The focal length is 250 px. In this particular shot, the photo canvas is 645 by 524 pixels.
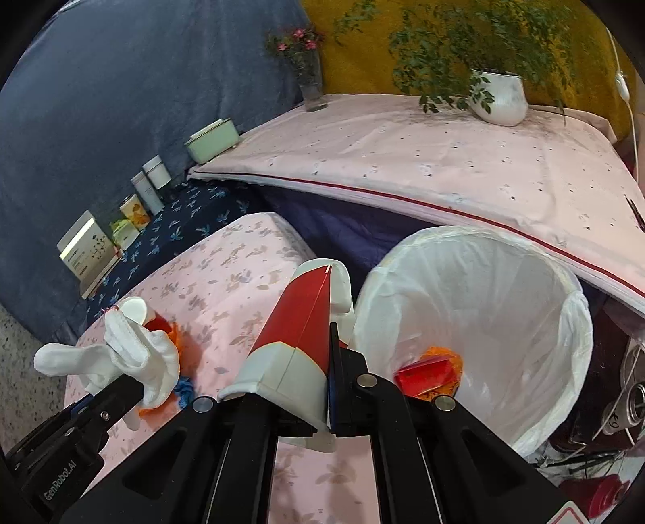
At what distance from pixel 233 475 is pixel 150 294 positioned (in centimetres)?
48.1

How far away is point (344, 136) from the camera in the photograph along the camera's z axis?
1.802ft

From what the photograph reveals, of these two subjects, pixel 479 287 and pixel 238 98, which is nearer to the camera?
pixel 479 287

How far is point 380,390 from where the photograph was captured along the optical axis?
0.229ft

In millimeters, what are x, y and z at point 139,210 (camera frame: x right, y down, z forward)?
(-716, -236, 753)

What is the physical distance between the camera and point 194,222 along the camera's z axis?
674mm

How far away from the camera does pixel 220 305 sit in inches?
12.79

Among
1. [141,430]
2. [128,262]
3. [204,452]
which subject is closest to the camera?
[204,452]

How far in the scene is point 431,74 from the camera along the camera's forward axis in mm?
371

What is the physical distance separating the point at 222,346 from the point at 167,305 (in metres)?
0.171

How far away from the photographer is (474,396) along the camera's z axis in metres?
0.318

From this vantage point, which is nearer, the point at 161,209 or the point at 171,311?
the point at 171,311

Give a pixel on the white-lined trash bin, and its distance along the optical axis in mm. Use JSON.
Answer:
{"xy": [476, 282], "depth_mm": 306}

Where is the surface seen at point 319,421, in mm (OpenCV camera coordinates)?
(-1, 45, 65)

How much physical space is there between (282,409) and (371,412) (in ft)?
0.086

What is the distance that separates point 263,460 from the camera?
0.044 metres

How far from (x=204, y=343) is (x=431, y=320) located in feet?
1.106

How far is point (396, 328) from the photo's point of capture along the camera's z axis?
12.37 inches
